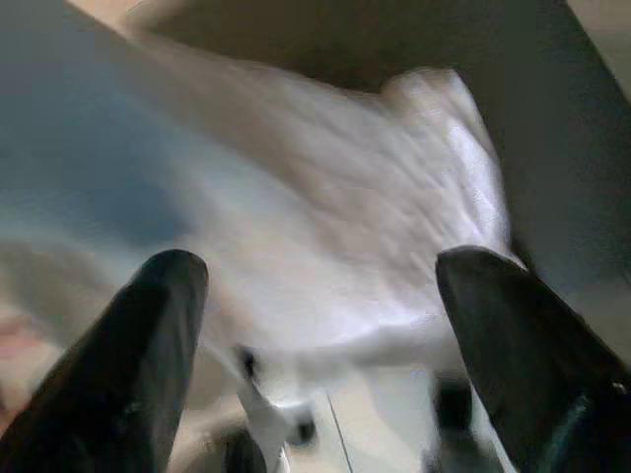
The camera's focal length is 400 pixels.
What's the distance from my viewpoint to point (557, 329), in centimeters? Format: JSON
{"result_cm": 6.4}

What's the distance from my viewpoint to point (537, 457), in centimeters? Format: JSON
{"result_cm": 6.8}

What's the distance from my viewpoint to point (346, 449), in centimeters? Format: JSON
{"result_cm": 74.3}

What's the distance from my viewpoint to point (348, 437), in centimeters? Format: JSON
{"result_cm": 74.1}

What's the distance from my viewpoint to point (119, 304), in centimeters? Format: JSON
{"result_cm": 7.5}

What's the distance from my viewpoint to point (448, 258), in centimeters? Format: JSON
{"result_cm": 10.1}

